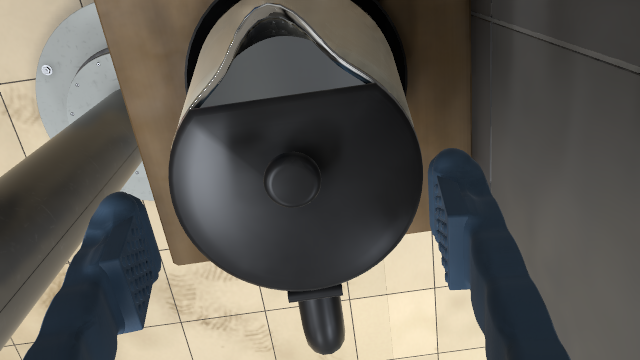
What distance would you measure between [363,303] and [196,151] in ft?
4.91

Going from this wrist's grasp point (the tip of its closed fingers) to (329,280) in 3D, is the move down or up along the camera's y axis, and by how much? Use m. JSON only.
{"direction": "down", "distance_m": 0.039}

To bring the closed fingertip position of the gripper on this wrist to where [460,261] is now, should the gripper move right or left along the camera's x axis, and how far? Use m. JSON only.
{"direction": "right", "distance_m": 0.050}

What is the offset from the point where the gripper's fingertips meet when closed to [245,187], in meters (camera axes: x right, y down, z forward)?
(-0.023, -0.008, 0.050)

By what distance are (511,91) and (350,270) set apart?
0.19m

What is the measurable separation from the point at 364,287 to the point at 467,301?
348mm

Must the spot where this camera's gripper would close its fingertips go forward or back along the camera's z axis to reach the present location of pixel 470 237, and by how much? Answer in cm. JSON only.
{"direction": "back", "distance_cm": 4.2}

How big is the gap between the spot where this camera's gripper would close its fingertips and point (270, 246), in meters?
0.07

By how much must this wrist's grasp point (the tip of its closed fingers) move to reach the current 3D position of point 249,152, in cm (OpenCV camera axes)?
(-2.0, -2.4, 4.4)

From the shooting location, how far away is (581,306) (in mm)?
294

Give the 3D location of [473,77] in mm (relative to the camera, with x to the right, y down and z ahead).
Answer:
(132, -88, 434)

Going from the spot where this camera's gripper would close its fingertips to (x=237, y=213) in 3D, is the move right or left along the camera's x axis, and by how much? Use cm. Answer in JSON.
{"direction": "left", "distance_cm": 2.8}

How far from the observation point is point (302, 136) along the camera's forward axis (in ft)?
0.72

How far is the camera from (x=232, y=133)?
0.22m

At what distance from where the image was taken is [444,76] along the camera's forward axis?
436mm

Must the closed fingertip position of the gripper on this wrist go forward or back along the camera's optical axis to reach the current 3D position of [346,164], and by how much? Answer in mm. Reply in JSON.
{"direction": "forward", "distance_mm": 47}

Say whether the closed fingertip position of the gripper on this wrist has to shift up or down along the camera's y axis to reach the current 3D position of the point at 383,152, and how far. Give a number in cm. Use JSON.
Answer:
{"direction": "up", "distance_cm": 2.4}

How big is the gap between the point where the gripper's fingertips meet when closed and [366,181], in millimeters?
61

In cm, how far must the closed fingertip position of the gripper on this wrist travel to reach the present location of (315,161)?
5.1

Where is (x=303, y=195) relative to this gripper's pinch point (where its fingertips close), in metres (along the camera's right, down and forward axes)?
(0.003, -0.005, 0.031)
